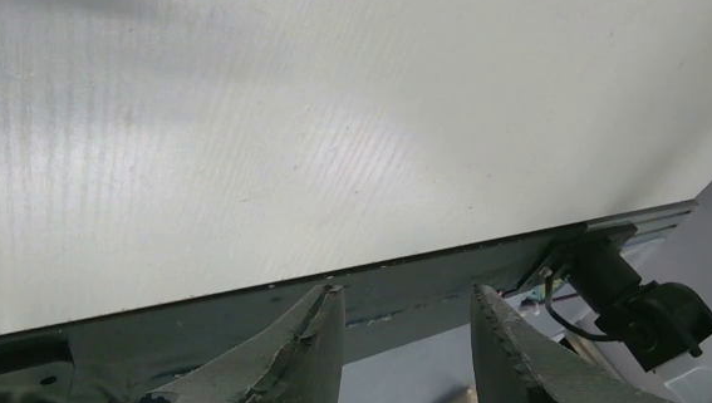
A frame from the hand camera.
Depth ordering question: point <614, 153> in front of point <264, 167> relative to the camera?
No
If I'm looking through this camera, how far away is point <18, 340>? Use a full sentence.
The depth of point <18, 340> is 0.234 m.
Is it point <60, 5> or point <137, 104> that's closer to the camera? Use a full sentence.
The nearer to the camera, of point <60, 5> and point <137, 104>, is point <60, 5>.
Which has the lower depth value, point <137, 118> or point <289, 303>? Use a full sentence.
Comparing how far point <137, 118> and point <289, 303> are from the camera, the nearer is point <137, 118>.
How far apart, point to point, are point <137, 104> and point <614, 153>? Use a full sentence.
The distance separating point <137, 104> and point <614, 153> is roughly 0.362 m.
